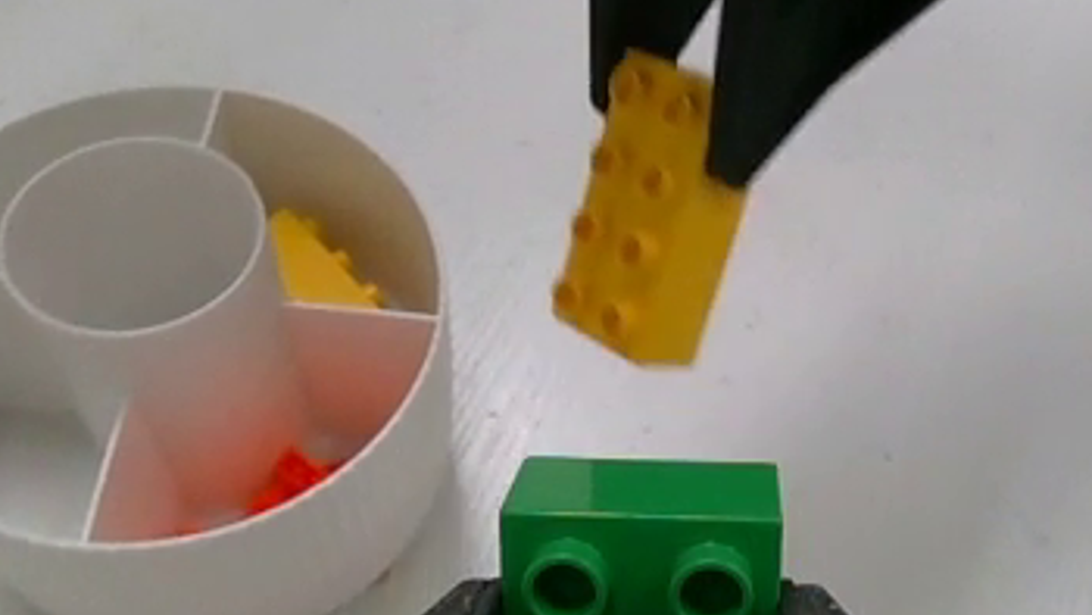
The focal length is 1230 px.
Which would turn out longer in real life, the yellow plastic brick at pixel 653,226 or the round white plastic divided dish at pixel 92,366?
the round white plastic divided dish
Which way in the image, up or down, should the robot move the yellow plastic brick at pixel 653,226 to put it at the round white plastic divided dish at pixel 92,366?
down
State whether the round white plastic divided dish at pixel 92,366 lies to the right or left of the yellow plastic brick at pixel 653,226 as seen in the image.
left
